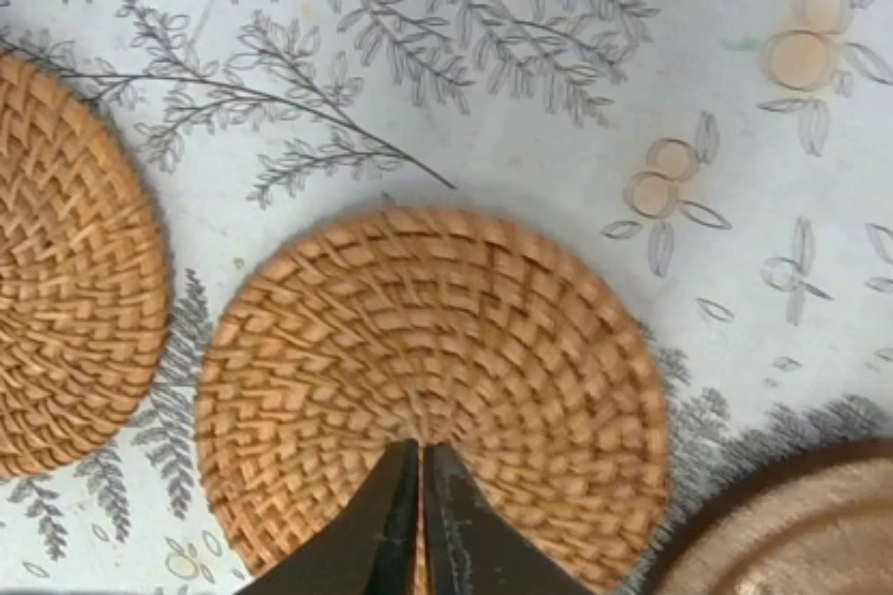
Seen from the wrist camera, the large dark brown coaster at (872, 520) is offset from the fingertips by 94 millimetres right.
